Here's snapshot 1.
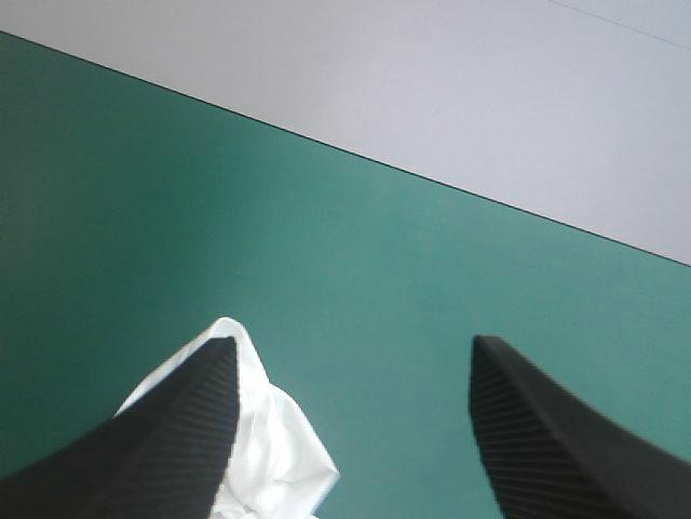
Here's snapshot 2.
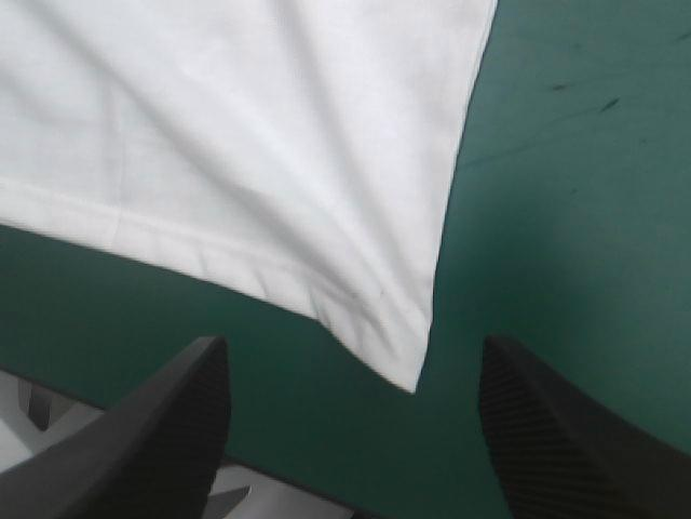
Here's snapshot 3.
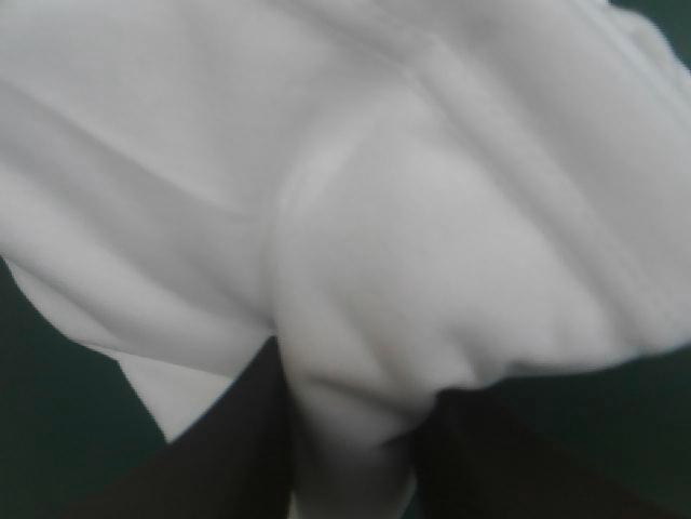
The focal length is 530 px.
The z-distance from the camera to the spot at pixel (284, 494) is 0.110 m.
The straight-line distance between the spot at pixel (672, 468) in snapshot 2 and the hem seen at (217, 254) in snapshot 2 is 0.207 m.
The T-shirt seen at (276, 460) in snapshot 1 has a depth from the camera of 0.347 m.
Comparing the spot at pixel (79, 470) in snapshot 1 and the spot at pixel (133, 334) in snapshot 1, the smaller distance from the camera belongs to the spot at pixel (79, 470) in snapshot 1.
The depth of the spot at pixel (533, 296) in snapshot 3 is 0.106 m.
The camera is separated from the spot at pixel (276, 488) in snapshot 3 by 0.105 m.
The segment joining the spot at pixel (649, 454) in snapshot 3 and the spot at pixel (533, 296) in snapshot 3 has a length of 0.039 m.
